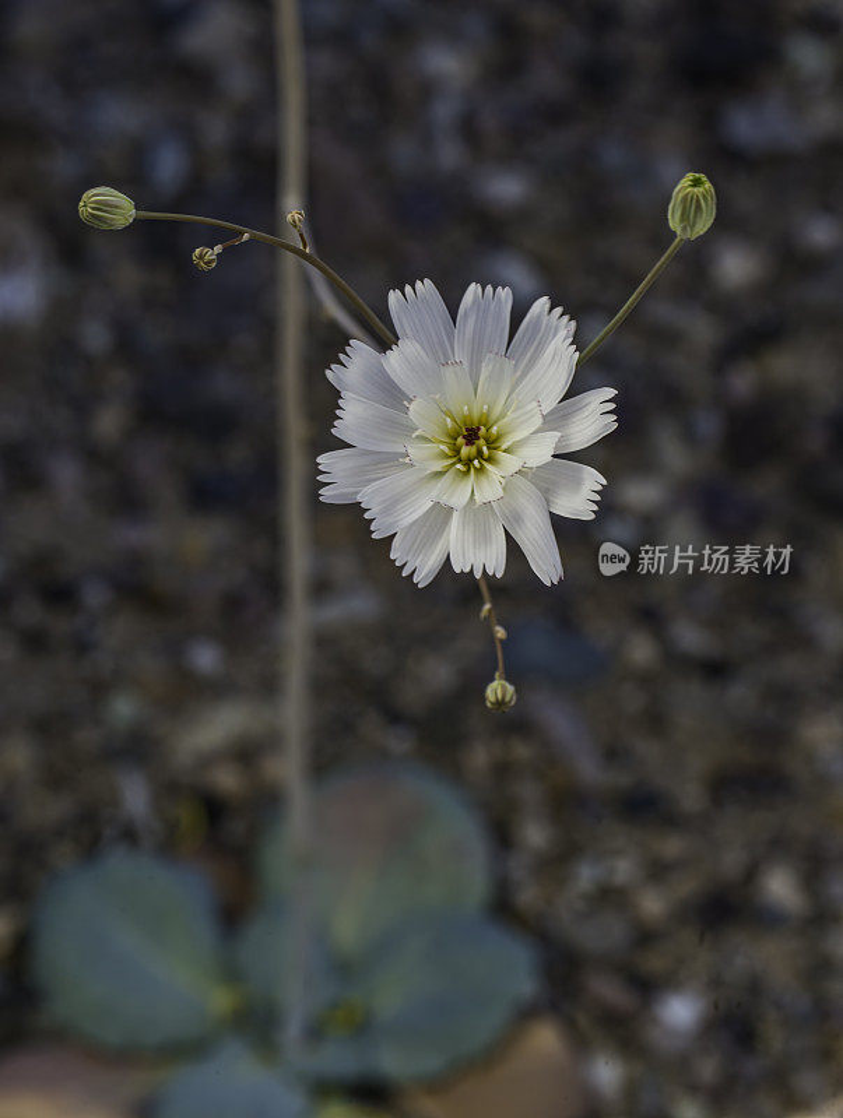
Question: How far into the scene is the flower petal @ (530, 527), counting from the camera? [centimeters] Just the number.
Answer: 18.5

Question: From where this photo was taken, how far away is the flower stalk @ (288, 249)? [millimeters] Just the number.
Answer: 177

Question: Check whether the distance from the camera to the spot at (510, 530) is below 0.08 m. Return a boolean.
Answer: False

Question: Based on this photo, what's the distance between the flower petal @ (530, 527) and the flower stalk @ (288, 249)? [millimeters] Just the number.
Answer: 37

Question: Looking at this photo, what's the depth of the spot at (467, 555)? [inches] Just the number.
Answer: 7.2

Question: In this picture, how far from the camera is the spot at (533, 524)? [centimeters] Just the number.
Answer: 18.5

